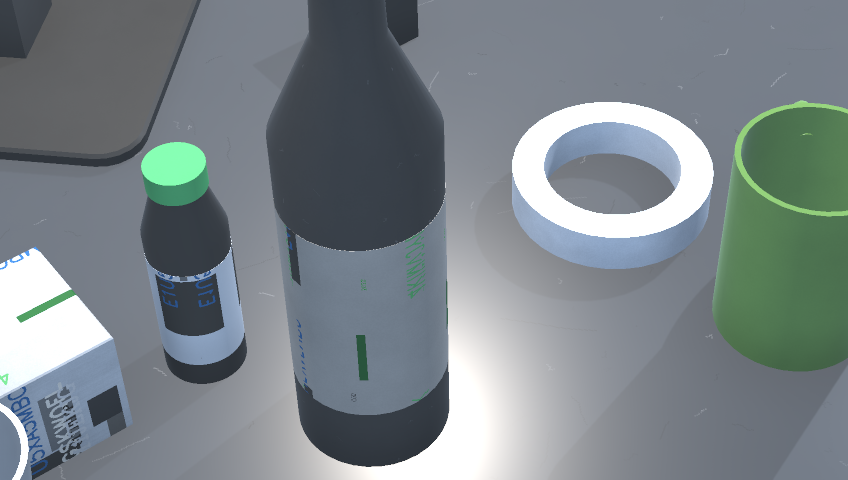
> Does the bottle at 191,266 lie beyond 0.6 metres of the camera?
a: Yes
b: No
a
> Does the mug at 784,244 lie beyond 2 metres of the camera?
a: Yes
b: No
b
> Does the spot at 626,259 lie beyond 0.5 metres of the camera?
a: Yes
b: No
a
> Does the spot at 187,5 lie beyond 2 metres of the camera?
a: No
b: Yes
a
